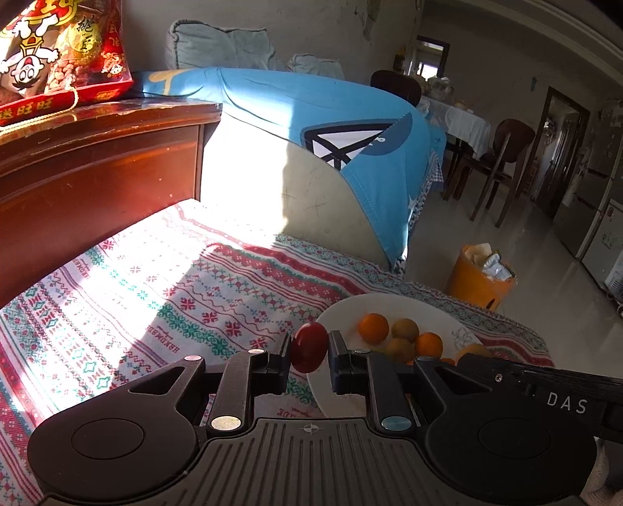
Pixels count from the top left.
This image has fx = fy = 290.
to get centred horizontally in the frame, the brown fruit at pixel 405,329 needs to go left.
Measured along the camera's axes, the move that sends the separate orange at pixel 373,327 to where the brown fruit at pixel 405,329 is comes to 1.3 inches right, 0.1 inches down and 0.1 inches forward.
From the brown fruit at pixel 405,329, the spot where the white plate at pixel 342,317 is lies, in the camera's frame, 2.4 inches left, 0.4 inches up and 0.7 inches forward.
